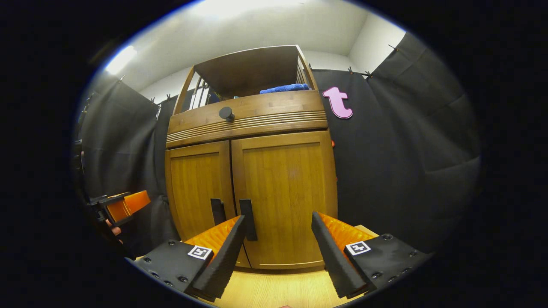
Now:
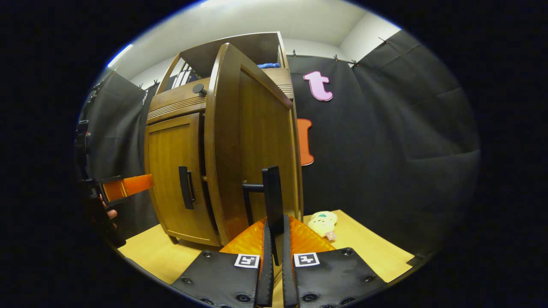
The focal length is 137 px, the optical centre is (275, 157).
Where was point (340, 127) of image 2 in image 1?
[362, 144]
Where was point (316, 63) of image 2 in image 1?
[332, 77]
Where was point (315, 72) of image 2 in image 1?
[334, 88]
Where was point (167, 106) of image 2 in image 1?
[189, 129]
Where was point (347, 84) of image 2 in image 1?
[364, 98]
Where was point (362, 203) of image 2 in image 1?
[383, 218]
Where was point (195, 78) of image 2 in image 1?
[215, 96]
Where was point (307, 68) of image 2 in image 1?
[324, 83]
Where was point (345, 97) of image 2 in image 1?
[364, 113]
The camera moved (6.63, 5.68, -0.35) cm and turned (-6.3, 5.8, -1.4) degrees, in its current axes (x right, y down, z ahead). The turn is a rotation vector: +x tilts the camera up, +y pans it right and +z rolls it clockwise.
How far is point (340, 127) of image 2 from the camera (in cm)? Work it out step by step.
Same point in image 1: (362, 144)
Lens distortion: too large to triangulate
Depth: about 81.1 cm
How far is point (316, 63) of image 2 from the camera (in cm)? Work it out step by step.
Same point in image 1: (332, 77)
Lens distortion: too large to triangulate
Depth: about 84.9 cm
